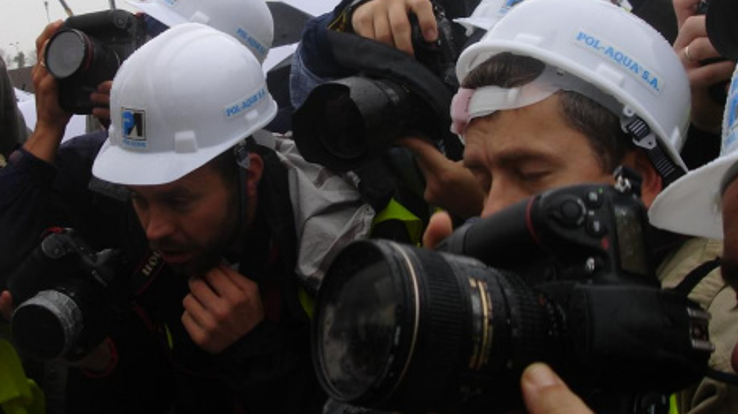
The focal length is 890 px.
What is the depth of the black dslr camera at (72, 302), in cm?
219.1
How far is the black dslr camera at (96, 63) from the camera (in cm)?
252.1
